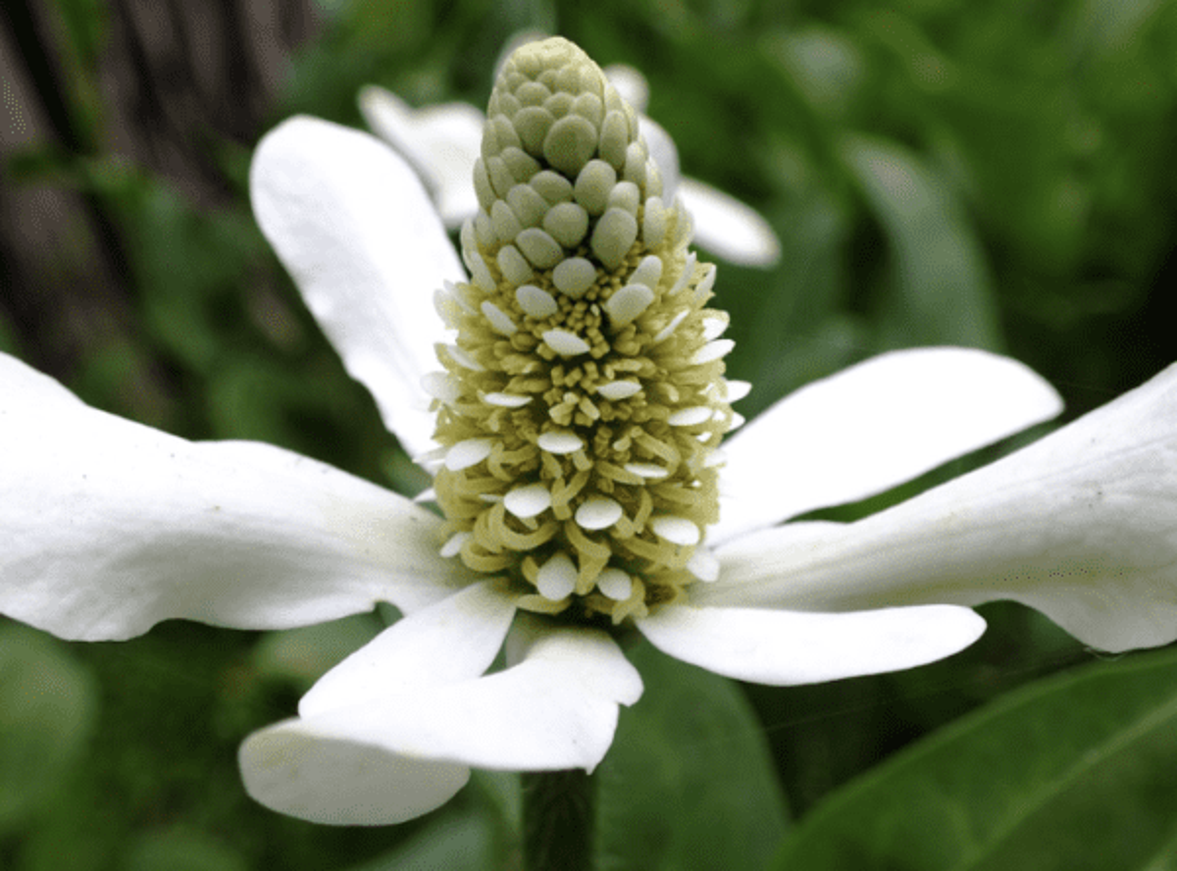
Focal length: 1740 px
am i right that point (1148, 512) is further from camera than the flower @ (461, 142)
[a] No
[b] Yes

a

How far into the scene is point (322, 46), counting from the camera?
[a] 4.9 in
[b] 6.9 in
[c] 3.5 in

b

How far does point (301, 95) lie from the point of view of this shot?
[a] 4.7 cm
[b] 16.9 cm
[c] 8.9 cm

b

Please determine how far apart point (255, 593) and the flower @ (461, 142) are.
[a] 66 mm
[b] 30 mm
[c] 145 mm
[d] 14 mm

a

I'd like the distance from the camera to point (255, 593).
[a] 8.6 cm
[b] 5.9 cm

a

